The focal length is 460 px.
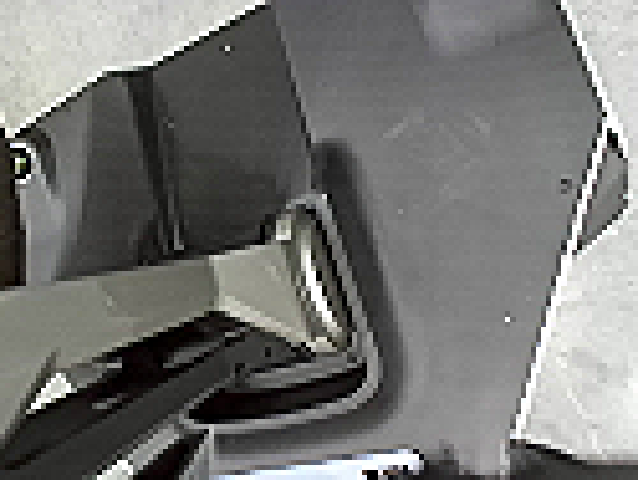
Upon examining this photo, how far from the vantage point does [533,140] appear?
359mm

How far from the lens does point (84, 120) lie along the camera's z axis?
1.702ft

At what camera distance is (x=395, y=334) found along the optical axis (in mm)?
374

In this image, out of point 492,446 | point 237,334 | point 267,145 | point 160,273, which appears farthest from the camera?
point 267,145

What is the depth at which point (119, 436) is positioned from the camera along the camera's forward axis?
0.596 ft

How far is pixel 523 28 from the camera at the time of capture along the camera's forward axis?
1.205 feet

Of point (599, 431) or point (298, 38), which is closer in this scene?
point (298, 38)

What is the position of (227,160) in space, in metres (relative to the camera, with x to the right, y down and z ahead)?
(-0.098, -0.085, 0.488)

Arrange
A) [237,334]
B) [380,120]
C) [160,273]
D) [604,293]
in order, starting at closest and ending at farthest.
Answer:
[160,273] < [237,334] < [380,120] < [604,293]

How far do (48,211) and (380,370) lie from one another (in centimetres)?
41.6

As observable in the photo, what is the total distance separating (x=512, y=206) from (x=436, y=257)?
6.9 centimetres

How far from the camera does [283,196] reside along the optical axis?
1.486 ft

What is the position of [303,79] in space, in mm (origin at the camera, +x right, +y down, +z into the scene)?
(-14, -148, 422)

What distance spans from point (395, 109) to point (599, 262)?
1.242ft

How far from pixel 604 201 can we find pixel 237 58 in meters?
0.372

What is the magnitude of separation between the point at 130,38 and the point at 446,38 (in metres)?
0.648

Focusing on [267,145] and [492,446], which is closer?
[492,446]

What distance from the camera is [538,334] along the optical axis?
1.127 feet

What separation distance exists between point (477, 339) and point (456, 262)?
0.198ft

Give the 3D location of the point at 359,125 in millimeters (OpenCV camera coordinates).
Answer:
(35, -100, 404)

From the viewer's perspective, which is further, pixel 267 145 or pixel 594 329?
pixel 594 329

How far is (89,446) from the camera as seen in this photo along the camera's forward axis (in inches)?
6.66

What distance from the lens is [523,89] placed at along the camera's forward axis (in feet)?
1.195
